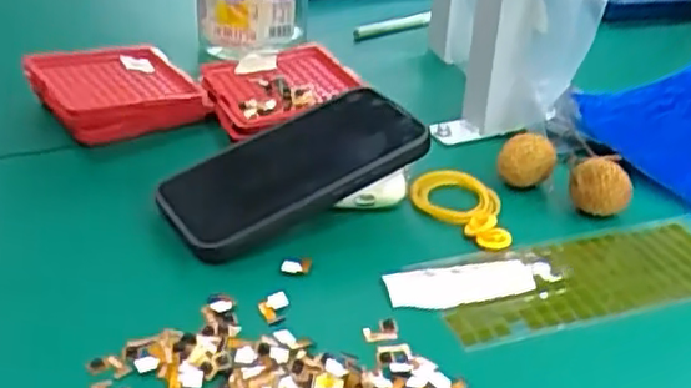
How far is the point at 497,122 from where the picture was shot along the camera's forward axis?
0.604 metres

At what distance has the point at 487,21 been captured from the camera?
55.4 centimetres

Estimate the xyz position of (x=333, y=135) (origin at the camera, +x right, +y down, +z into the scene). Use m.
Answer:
(-0.007, -0.036, 0.517)

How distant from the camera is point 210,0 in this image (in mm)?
722

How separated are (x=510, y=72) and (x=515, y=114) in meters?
0.042

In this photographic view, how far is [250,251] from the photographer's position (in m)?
0.456

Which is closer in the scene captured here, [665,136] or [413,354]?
[413,354]

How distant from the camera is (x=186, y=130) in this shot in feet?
1.871

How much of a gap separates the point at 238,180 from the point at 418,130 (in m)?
0.114

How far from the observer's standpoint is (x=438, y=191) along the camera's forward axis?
0.545m

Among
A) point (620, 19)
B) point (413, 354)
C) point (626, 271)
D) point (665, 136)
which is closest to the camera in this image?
point (413, 354)

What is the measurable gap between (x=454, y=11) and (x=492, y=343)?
350 mm

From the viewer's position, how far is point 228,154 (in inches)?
20.17

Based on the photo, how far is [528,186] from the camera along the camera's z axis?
1.815ft

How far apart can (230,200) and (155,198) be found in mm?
49

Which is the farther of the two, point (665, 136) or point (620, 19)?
point (620, 19)

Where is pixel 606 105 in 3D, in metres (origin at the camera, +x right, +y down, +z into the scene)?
(0.190, -0.064, 0.615)

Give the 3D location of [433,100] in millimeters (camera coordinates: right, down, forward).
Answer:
(79, -85, 761)

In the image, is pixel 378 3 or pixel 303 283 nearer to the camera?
pixel 303 283

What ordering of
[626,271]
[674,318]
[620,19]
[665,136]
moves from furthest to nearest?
[620,19] → [665,136] → [626,271] → [674,318]

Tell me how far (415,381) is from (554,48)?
1.039 feet

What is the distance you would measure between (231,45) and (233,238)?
0.291 metres

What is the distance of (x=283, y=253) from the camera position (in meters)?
0.464
